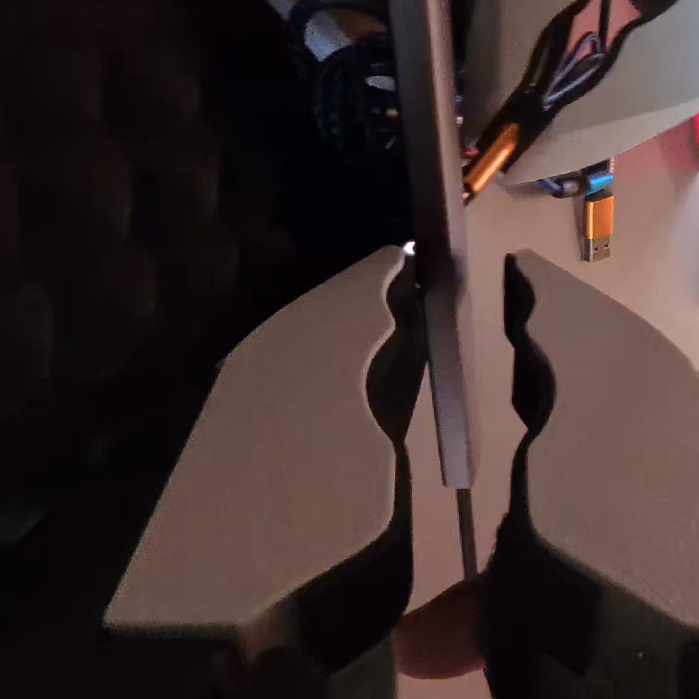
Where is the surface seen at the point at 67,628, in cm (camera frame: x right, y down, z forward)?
(-2.5, 2.5, 7.0)

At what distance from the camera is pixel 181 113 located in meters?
0.109

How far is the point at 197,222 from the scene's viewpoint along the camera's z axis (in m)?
0.114

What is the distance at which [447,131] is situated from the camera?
11.3 centimetres

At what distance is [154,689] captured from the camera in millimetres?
64

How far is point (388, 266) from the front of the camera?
0.385ft

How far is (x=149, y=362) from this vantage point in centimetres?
11.1

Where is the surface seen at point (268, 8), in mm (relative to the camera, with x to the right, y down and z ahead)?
(-14, -63, 125)

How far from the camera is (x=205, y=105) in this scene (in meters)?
0.112

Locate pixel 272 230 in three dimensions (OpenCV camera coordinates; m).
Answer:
(-0.013, -0.022, 0.126)

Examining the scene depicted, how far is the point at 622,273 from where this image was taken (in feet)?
1.077

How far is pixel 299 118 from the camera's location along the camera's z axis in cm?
12.9
